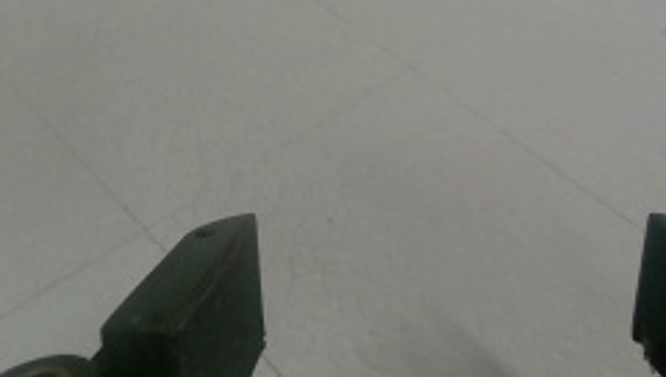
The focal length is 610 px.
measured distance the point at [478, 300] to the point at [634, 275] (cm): 4.2
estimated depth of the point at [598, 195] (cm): 15.9
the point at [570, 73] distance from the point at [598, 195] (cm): 5.0
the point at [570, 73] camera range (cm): 19.0
